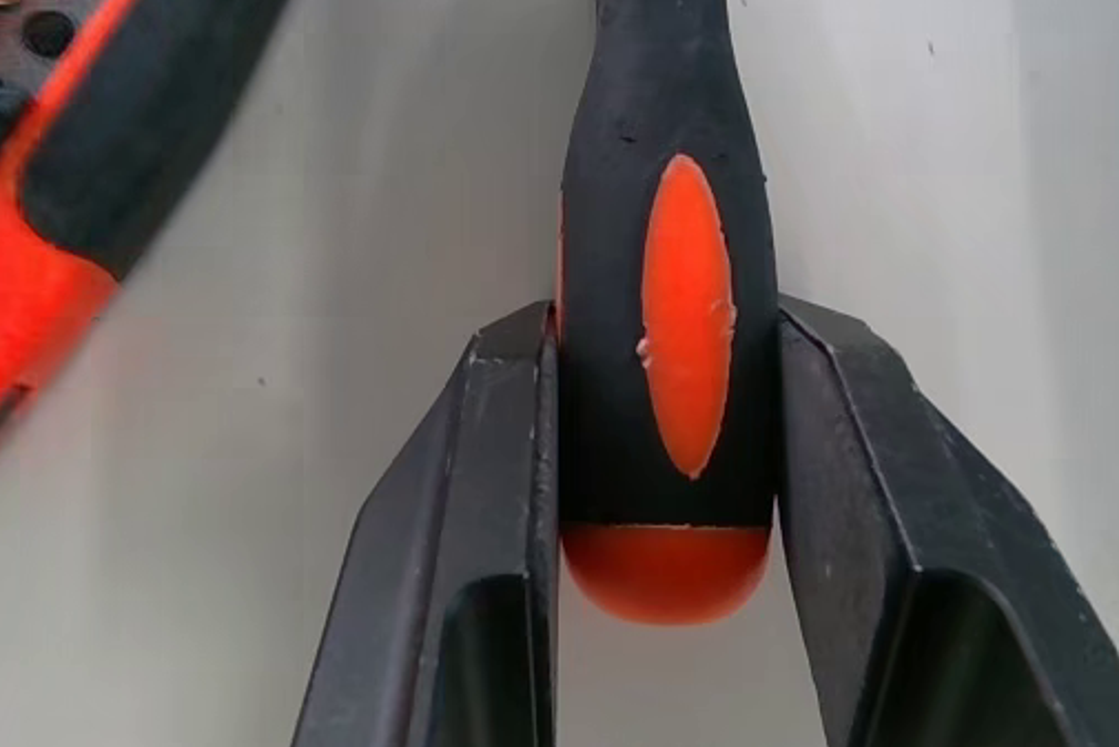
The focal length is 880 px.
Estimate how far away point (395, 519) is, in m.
0.065
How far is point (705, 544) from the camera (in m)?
0.080
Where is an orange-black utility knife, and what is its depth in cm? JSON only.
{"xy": [78, 36], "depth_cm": 8.5}
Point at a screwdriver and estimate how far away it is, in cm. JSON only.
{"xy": [670, 258], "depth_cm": 8.1}
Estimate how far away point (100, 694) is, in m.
0.088
